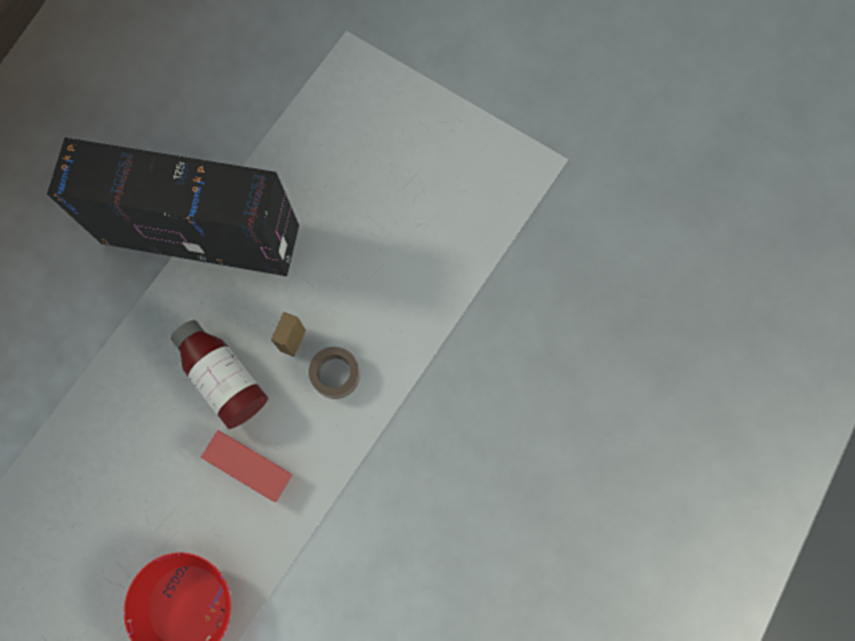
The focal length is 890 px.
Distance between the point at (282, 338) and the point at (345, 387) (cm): 8
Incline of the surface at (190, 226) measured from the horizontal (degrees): 90
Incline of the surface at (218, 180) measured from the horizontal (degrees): 0
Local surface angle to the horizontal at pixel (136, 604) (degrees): 70
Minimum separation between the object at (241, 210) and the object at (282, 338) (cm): 5
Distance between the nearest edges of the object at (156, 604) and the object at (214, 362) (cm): 12
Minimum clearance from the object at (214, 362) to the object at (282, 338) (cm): 3
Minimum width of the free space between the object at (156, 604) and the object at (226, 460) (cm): 7
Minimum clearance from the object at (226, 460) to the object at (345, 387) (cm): 8
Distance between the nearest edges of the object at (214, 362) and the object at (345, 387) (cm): 4
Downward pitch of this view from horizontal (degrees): 75
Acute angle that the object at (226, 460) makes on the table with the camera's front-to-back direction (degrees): 57
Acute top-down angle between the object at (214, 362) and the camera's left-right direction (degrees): 50
